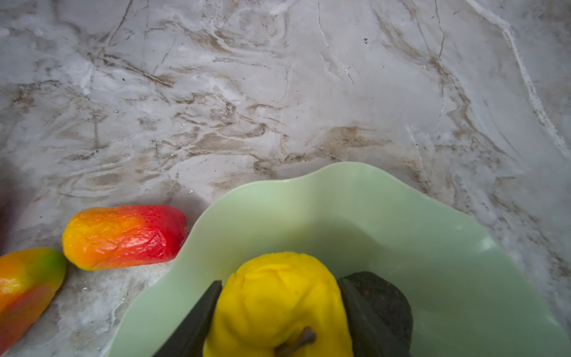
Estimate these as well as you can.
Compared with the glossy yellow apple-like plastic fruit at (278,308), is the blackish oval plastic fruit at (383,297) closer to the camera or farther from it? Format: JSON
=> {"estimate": "farther"}
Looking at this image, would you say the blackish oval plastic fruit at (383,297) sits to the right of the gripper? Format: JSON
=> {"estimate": true}
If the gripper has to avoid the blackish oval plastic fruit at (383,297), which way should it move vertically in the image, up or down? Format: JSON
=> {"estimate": "up"}
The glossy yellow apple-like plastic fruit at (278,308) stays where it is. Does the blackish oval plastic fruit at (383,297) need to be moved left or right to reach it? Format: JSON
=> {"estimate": "left"}
